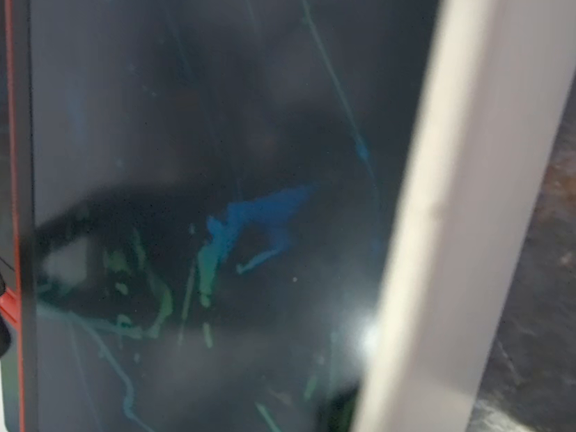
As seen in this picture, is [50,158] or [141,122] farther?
[50,158]

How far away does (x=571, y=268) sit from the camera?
0.287ft

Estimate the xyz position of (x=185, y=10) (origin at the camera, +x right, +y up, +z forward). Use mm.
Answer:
(-20, 39, 100)

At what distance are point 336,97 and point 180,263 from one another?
55 mm

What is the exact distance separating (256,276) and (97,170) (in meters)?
0.06

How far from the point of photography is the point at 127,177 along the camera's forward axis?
12.8cm

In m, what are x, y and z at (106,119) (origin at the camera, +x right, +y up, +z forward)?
(-0.045, 0.023, 0.130)

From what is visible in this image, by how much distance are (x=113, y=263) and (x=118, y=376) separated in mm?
30

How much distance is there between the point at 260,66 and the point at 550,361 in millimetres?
82

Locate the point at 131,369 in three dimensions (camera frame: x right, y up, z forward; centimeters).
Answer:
(-4.0, -3.9, 13.3)

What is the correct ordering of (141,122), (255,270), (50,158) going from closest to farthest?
(255,270)
(141,122)
(50,158)

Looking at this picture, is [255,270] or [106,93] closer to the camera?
[255,270]

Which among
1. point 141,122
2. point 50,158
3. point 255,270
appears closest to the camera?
point 255,270

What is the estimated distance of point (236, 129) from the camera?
3.80 inches

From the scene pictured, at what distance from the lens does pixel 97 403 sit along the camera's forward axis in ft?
0.48

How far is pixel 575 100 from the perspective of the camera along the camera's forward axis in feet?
0.27

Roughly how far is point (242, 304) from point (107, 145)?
5.7cm

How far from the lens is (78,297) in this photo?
0.474 ft

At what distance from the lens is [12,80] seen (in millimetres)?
159

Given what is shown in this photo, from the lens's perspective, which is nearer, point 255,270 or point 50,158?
point 255,270

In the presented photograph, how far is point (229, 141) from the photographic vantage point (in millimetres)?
98

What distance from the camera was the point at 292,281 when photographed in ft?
0.31

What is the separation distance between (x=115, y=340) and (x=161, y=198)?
0.04 m
